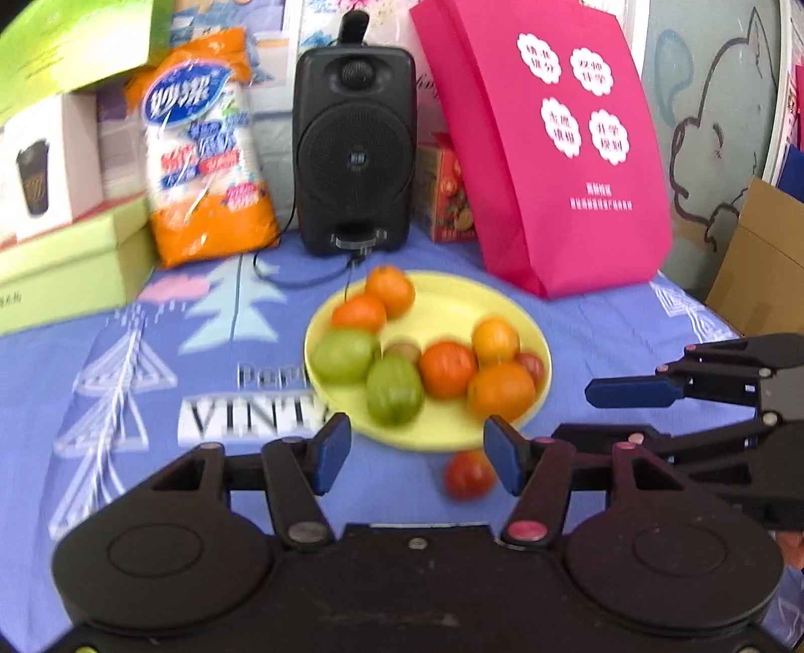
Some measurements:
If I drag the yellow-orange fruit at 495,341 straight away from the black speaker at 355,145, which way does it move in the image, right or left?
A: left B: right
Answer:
B
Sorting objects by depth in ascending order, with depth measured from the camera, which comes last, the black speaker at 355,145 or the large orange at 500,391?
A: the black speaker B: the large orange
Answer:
A
